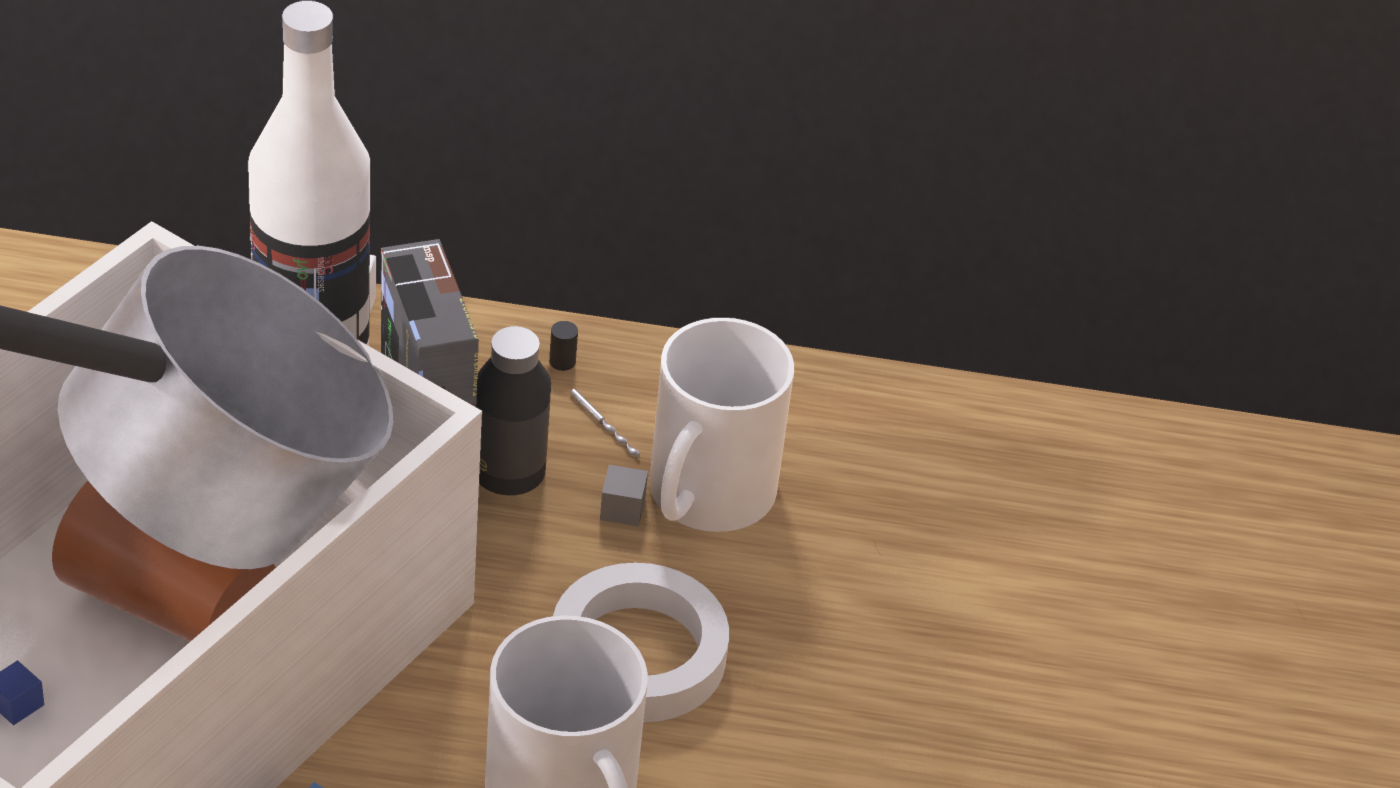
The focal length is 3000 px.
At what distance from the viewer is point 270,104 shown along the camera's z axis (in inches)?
90.94

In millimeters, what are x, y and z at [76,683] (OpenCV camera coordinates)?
(-375, 174, 1806)

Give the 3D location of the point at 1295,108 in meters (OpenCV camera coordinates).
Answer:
(0.434, -0.208, 2.187)

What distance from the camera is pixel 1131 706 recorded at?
1.865 meters

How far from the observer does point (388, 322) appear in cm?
187.1

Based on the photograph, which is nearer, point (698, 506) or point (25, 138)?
point (698, 506)

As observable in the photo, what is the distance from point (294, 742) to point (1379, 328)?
0.981m

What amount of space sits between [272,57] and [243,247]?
0.200m

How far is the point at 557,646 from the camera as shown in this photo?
174.4cm

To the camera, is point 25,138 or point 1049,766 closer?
point 1049,766

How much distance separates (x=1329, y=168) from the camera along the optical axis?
87.42 inches

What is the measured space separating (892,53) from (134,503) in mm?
759

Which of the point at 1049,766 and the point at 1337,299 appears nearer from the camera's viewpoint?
the point at 1049,766

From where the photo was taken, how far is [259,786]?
174.7cm

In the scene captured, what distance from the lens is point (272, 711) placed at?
5.630 feet

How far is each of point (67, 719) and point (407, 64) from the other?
671 mm

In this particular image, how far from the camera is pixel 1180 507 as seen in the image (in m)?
1.993
